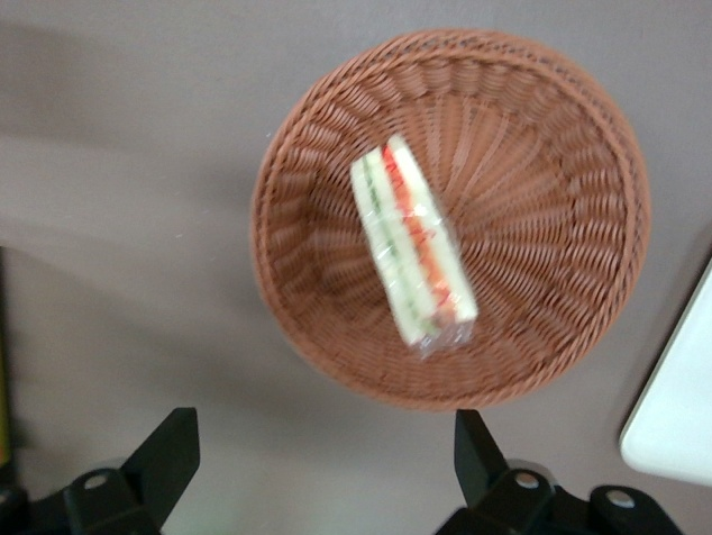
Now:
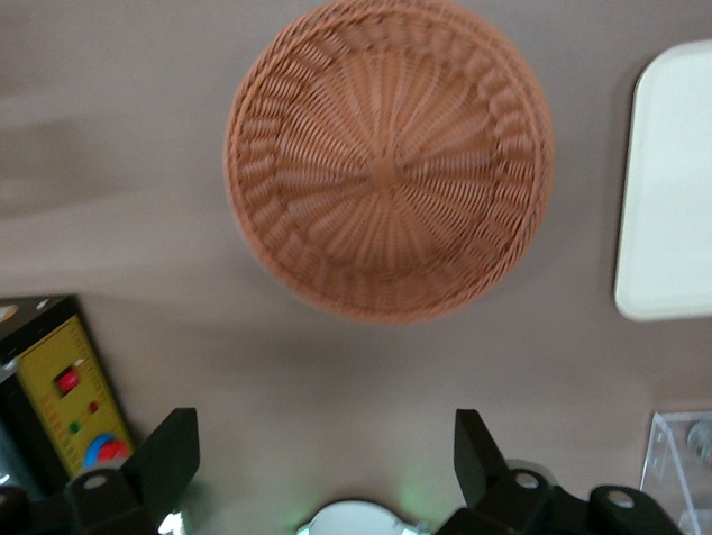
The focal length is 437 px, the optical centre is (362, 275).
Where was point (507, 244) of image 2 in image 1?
[546, 358]
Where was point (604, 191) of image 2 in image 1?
[651, 329]
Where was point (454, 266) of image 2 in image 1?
[475, 360]
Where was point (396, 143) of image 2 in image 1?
[462, 207]
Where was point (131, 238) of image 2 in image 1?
[102, 205]
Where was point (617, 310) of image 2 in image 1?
[616, 451]
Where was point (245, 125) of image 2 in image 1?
[305, 128]
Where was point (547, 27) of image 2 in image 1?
[661, 144]
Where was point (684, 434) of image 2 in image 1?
out of view
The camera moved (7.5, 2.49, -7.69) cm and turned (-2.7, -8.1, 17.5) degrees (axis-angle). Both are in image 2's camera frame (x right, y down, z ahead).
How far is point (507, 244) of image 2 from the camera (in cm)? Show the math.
Match in image 1: (546, 358)
Lens distortion: small
Without the rotation = (546, 358) rotated by (2.7, 8.1, -17.5) degrees = (637, 270)
Parallax in x = 637 - 507 = 130 px
Pixels from centre = 637 - 362 = 275 px
Depth = (focal length * move right - pixels from centre * move ahead) / parallax = (437 * 7.5 - 275 * (-7.69)) / 130 = (3277.5 - (-2114.75)) / 130 = 5392.25 / 130 = 41.5 cm
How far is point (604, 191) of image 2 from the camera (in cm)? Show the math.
Match in image 1: (651, 329)
Lens distortion: small
Without the rotation = (651, 329) rotated by (2.7, 8.1, -17.5) degrees = (749, 204)
Parallax in x = 749 - 604 = 145 px
Pixels from centre = 749 - 362 = 387 px
Depth = (focal length * move right - pixels from centre * move ahead) / parallax = (437 * 7.5 - 387 * (-7.69)) / 145 = (3277.5 - (-2976.03)) / 145 = 6253.53 / 145 = 43.1 cm
